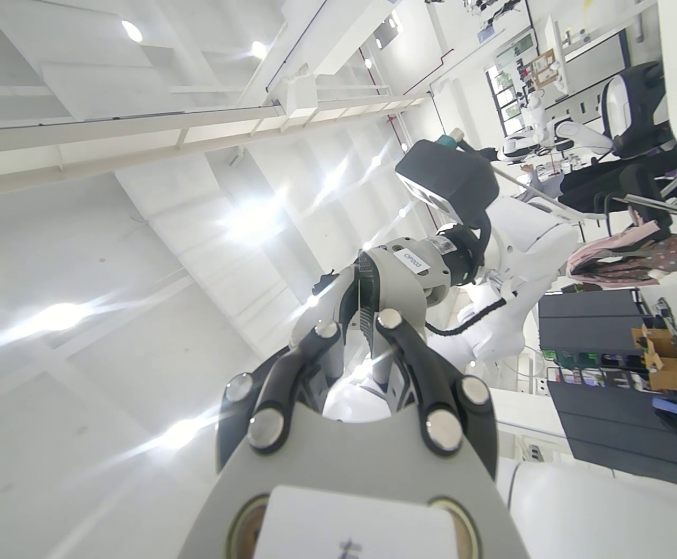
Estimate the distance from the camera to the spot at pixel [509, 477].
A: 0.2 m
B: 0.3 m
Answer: B
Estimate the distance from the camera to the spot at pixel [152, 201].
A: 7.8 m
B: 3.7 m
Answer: B
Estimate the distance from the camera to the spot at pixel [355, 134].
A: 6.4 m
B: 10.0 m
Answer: A
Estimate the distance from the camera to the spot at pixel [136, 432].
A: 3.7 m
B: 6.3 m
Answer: A
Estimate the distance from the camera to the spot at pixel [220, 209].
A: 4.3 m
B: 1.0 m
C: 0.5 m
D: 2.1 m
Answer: A
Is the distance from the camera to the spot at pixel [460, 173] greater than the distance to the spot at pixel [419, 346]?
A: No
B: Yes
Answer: B
